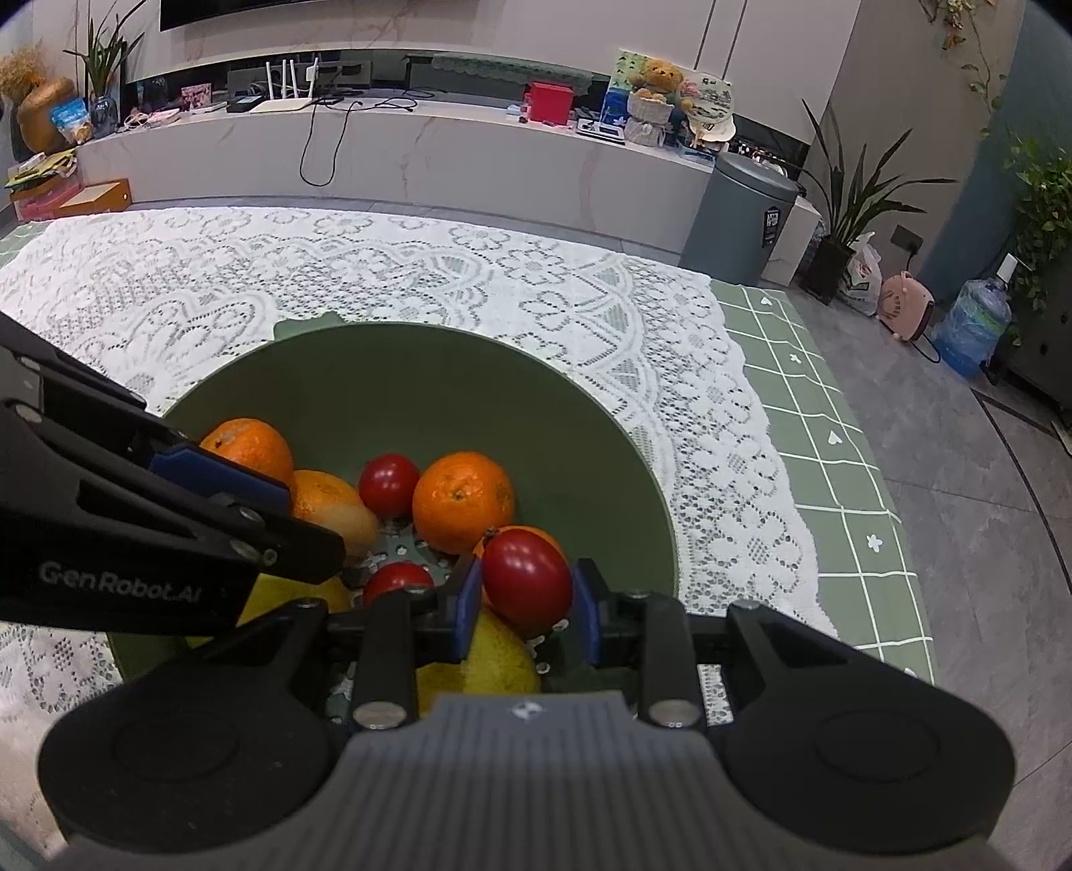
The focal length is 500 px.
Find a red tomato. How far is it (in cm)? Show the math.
Pixel: (388, 479)
Edge pixels: (379, 517), (396, 453)
Span in pixels = √((396 − 379)² + (517 − 453)²) = 66 px
True span ≈ 3.1 cm
Distance = focal length × true span ÷ span in pixels = 500 × 3.1 ÷ 66 = 23.5 cm
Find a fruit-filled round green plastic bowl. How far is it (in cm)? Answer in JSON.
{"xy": [348, 394], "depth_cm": 22.1}
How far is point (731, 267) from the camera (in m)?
1.283
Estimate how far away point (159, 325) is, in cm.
30.9
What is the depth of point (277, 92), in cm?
125.5
